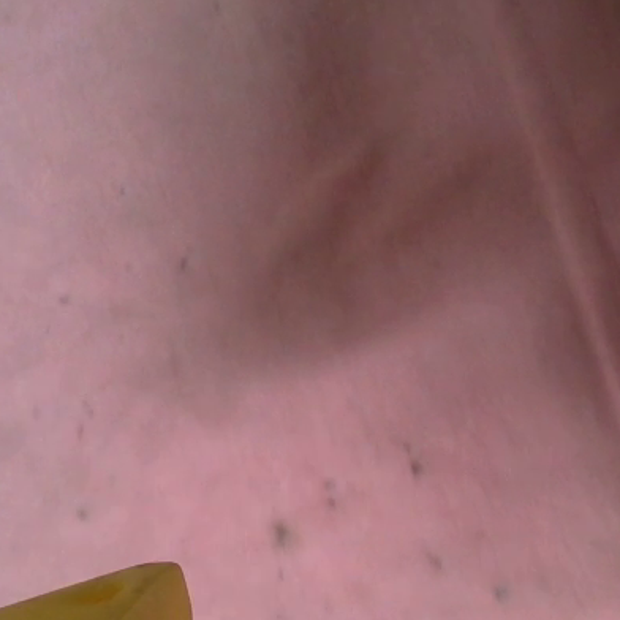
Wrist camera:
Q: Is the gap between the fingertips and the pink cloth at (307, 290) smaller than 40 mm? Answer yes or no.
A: No
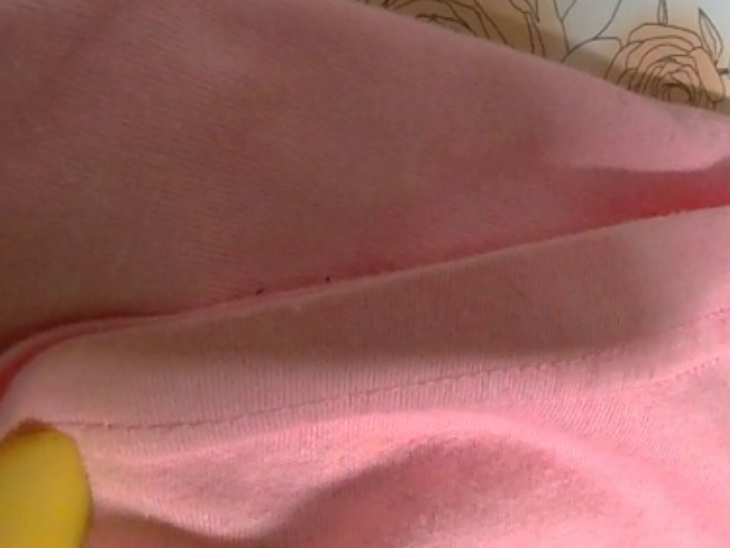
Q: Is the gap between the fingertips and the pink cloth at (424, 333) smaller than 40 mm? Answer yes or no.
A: Yes
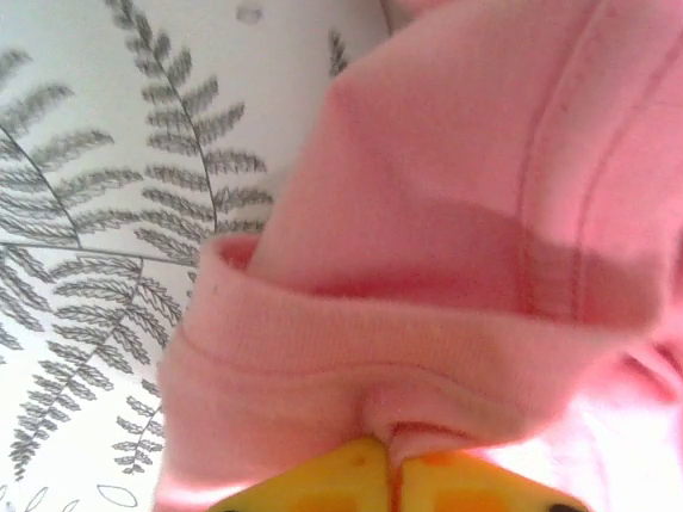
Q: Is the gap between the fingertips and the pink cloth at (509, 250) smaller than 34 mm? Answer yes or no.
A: No
